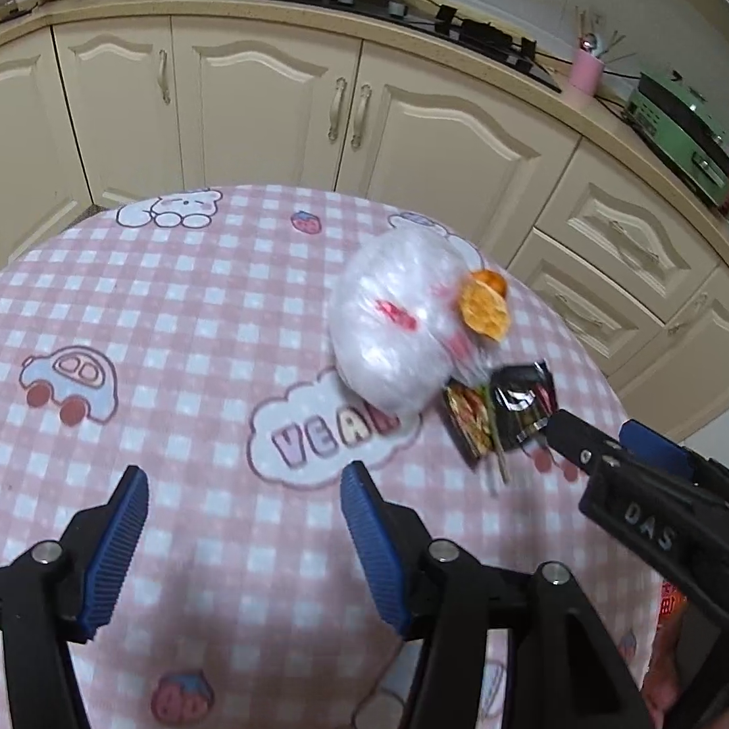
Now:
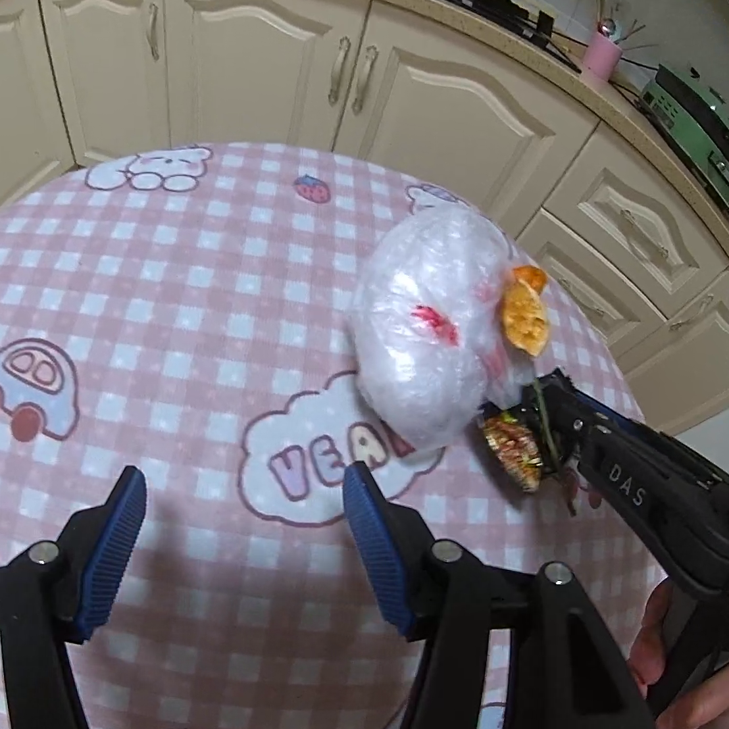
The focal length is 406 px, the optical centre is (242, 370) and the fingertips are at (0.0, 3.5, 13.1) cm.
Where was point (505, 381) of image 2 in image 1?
[470, 363]
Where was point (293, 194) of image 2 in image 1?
[290, 227]
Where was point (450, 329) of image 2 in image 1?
[408, 318]
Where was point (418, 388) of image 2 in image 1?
[383, 365]
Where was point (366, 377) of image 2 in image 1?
[340, 361]
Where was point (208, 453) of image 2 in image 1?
[222, 430]
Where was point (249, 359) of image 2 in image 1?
[255, 358]
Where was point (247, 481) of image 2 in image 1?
[254, 451]
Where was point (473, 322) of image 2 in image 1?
[431, 313]
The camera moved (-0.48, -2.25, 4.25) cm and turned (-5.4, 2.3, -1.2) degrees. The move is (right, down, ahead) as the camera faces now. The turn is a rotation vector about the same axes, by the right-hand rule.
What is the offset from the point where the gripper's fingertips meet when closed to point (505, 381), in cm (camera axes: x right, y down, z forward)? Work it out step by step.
Match in image 1: (470, 363)
Lens distortion: too large to triangulate
Depth ≈ 15.3 cm
Right of the camera ≈ 11.7 cm
Down from the camera ≈ 0.5 cm
Offset = (right, down, depth) - fingertips = (11.7, 0.5, 15.3) - (0.0, 3.5, 13.1) = (11.7, -3.0, 2.2) cm
Between the fingers? no
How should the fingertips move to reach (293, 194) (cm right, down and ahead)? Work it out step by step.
Match in image 1: (290, 227)
Lens distortion: too large to triangulate
Depth ≈ 22.3 cm
Right of the camera ≈ 3.0 cm
Down from the camera ≈ -10.4 cm
Offset = (right, down, depth) - fingertips = (3.0, -10.4, 22.3) - (0.0, 3.5, 13.1) = (3.0, -13.9, 9.2) cm
Between the fingers? no
